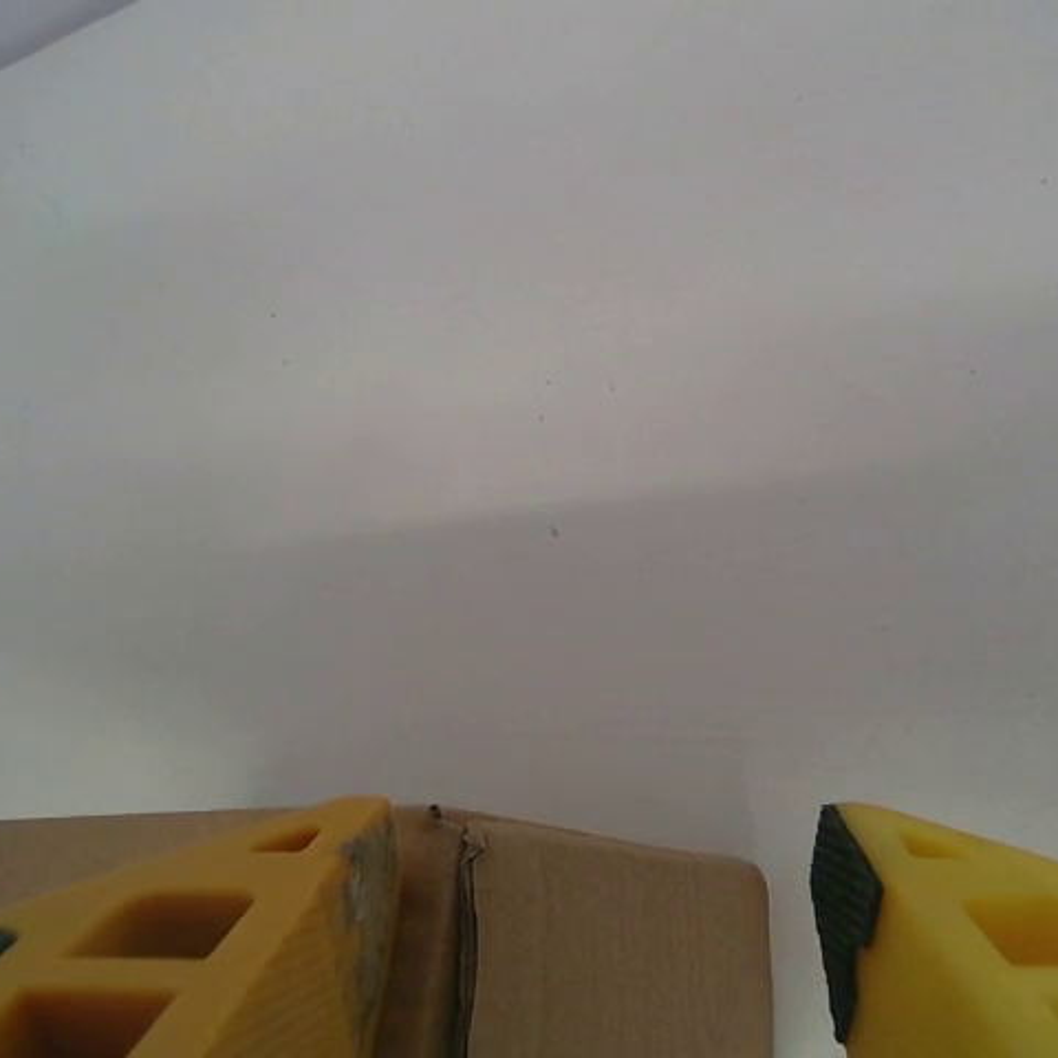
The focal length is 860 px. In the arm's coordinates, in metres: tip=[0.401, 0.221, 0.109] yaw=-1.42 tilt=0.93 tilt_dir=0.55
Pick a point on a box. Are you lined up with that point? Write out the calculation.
Box: pixel (578, 948)
Going straight down, the gripper lands at: (829, 860)
Gap right in the picture ≈ -0.016 m
Gap up in the picture ≈ -0.011 m
Picture right, in the arm's axes = (cos(yaw), sin(yaw)) = (cos(-1.42), sin(-1.42)) = (0.150, -0.989)
Picture up, in the arm's axes = (-sin(yaw), cos(yaw)) = (0.989, 0.150)
Move = gap right × picture right + gap up × picture up = -0.016 × (0.150, -0.989) + (-0.011) × (0.989, 0.150) = (-0.013, 0.014) m
New position = tip + move = (0.401, 0.221) + (-0.013, 0.014) = (0.388, 0.235) m
Distance to move = √((-0.013)² + 0.014²) = 0.019 m
Lined up (within 0.02 m)? 0.019 < 0.02, so yes
